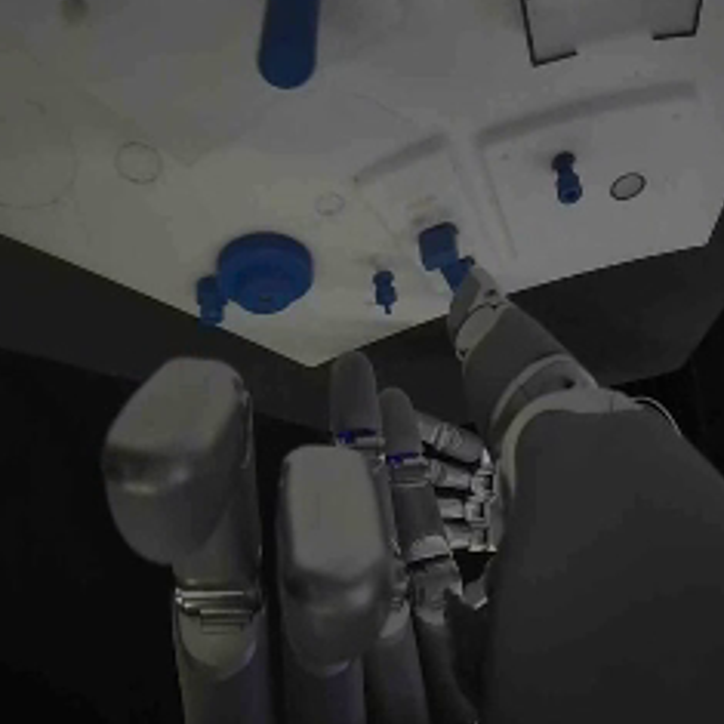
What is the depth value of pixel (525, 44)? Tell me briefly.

Somewhere near 15.1 cm.

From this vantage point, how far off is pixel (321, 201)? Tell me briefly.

Close to 22.6 cm.

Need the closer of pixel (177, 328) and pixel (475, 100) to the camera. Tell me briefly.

It looks like pixel (475, 100) is nearer.

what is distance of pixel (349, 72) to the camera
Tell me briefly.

Estimated at 16.0 cm.

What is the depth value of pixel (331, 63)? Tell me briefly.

Roughly 15.5 cm from the viewpoint.

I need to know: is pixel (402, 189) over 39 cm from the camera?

nope

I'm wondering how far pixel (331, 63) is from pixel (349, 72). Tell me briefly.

About 0.9 cm apart.

